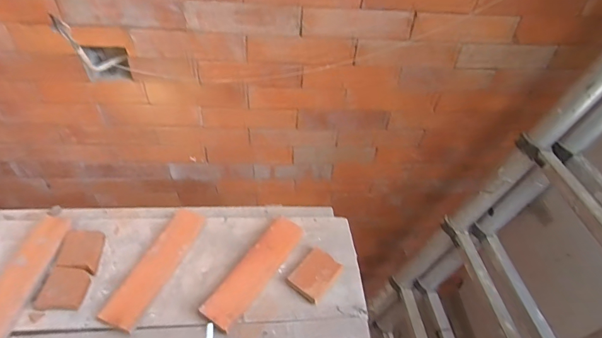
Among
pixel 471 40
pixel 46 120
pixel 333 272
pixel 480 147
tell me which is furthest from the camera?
pixel 480 147

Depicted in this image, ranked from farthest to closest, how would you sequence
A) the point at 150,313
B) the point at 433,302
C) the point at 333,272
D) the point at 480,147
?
the point at 433,302 > the point at 480,147 > the point at 333,272 > the point at 150,313

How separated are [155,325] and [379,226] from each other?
0.829 meters

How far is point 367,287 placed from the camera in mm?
1303

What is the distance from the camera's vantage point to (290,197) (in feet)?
3.634

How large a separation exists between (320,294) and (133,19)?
0.631 metres

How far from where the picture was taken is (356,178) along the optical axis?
1.072m

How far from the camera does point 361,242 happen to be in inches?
50.01

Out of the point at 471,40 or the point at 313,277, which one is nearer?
the point at 313,277

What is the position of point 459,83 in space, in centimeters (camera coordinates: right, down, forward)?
(38.1, -20.6, 86.2)

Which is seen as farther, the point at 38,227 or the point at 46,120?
the point at 46,120

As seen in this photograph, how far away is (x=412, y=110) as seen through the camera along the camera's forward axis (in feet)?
3.012

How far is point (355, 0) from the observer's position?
0.710 metres

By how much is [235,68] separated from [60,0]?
1.137 ft

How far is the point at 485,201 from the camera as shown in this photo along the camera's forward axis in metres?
0.894

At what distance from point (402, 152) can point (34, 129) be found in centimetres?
94.3

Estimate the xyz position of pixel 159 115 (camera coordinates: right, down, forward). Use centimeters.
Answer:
(-34.2, -13.0, 87.3)

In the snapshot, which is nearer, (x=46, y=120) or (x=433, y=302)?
(x=46, y=120)

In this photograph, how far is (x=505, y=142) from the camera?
95.1 centimetres

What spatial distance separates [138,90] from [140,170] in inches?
10.39

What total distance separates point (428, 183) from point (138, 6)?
89.3 centimetres

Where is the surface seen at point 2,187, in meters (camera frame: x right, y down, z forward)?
(-0.832, 0.051, 1.007)

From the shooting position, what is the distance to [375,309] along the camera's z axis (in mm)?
1287
